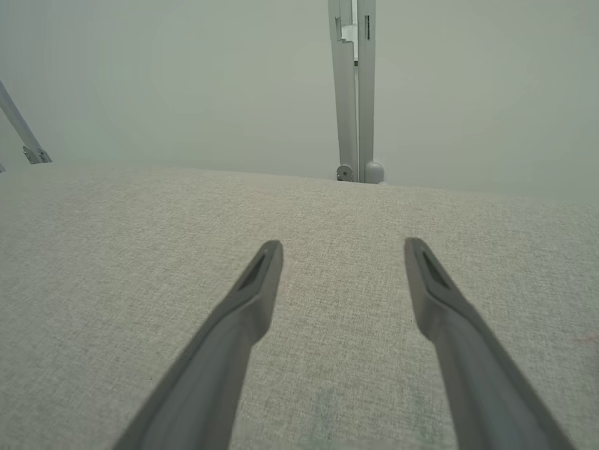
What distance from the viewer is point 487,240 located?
0.23 meters

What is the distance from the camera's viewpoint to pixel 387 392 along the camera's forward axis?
6.04 inches

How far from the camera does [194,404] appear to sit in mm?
59

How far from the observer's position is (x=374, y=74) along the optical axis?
1.750ft

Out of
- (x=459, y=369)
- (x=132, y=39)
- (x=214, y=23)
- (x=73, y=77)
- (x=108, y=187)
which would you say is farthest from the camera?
(x=73, y=77)

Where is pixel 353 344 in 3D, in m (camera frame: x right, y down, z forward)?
(0.032, 0.070, 0.177)

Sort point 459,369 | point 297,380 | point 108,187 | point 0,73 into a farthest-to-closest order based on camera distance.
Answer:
point 0,73, point 108,187, point 297,380, point 459,369

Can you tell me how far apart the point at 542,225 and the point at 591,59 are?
1.184 feet

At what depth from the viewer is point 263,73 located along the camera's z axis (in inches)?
23.57

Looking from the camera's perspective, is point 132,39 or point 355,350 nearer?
point 355,350

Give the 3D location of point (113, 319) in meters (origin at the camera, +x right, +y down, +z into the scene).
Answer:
(-0.125, 0.064, 0.219)

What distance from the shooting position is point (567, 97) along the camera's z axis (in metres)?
0.43

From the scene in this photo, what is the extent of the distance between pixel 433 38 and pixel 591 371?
1.636 feet

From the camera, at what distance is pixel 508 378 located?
5.7 cm

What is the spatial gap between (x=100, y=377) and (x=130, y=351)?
0.02 metres

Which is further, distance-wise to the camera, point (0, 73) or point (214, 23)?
point (0, 73)

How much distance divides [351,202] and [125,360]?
0.22 meters

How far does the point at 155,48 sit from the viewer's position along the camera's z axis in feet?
2.14

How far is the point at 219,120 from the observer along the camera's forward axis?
0.70 meters

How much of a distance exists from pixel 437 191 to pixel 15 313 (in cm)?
37.8

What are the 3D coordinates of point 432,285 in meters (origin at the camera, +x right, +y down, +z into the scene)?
(0.037, 0.017, 0.082)

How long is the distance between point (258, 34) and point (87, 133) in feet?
1.99
